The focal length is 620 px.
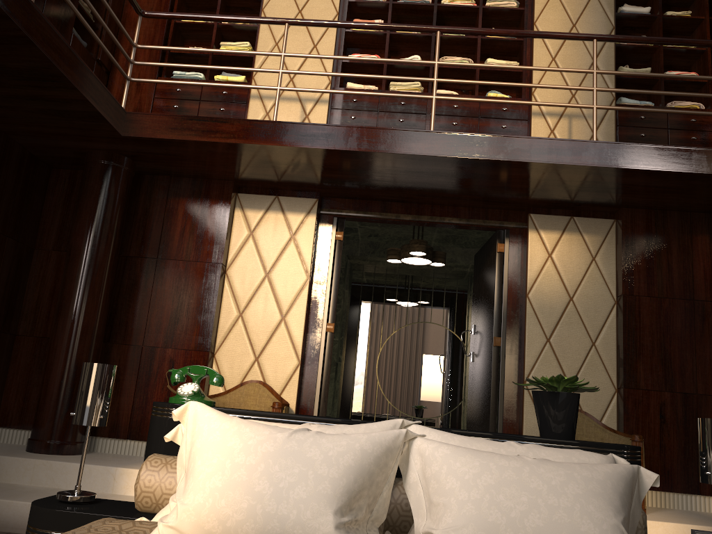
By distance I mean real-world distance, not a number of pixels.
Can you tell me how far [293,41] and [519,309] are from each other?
2.63 meters

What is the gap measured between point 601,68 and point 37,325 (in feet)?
14.5

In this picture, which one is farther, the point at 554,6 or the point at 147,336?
the point at 554,6

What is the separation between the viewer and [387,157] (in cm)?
375

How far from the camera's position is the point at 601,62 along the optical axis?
457 cm

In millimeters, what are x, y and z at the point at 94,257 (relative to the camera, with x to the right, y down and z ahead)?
(-1663, -60, 3928)

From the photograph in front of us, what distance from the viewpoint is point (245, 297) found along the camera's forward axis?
4.28 meters

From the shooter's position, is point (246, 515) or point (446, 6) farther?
point (446, 6)

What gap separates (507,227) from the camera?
4457 millimetres

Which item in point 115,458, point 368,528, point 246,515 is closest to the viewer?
point 246,515

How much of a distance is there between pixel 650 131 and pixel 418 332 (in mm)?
2744

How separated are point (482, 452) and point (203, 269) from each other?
3272 mm

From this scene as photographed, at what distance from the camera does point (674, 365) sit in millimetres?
3960

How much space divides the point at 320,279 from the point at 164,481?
9.20ft

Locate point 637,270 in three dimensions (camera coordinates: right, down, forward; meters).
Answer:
(1.88, 0.03, 4.12)

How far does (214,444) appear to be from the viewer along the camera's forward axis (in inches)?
49.2

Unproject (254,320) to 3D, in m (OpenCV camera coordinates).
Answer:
(-0.70, 0.37, 4.24)

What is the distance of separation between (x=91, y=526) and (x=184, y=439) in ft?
1.09

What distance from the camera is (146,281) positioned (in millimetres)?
4248

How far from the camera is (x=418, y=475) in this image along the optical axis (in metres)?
1.30

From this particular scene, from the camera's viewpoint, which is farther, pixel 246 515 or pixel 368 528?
pixel 368 528

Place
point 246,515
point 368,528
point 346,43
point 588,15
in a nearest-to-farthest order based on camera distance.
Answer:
point 246,515, point 368,528, point 588,15, point 346,43

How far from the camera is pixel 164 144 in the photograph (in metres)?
3.86
